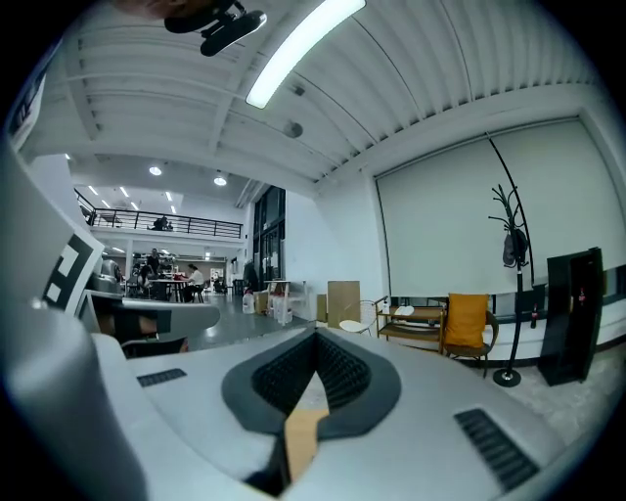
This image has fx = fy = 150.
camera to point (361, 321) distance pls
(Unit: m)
2.02
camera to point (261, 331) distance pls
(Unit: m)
2.15
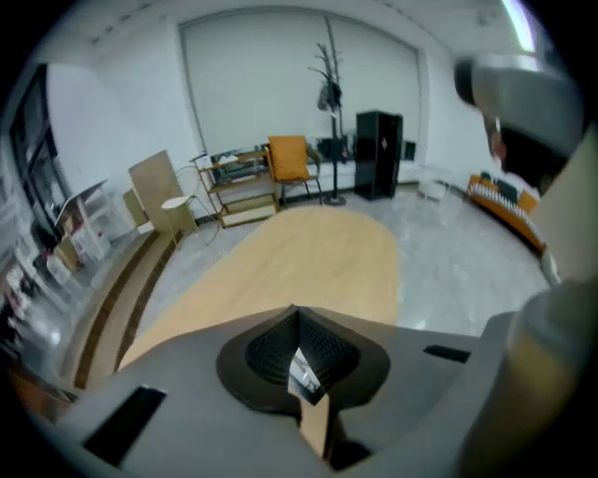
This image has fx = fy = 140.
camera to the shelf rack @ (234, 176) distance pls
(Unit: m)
1.76
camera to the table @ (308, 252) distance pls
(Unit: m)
0.44
